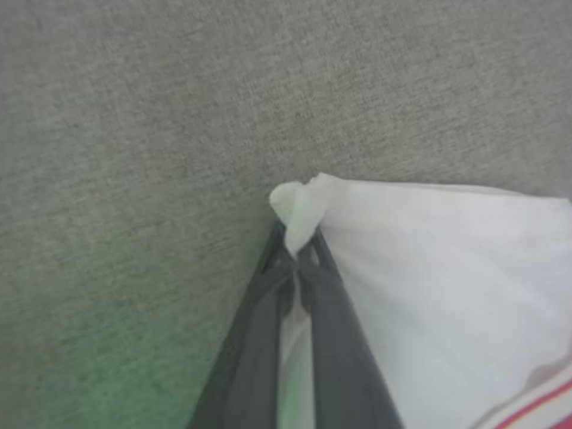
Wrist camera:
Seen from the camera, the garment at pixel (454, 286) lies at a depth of 9.7 cm.
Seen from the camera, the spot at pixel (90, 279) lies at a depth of 8.7 cm.
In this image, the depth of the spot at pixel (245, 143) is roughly 9.0 cm.
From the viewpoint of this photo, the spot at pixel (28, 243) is 8.6 cm away.
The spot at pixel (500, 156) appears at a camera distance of 9.8 cm.
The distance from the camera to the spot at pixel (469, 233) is 9.6 cm.
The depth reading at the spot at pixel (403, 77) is 9.4 cm.
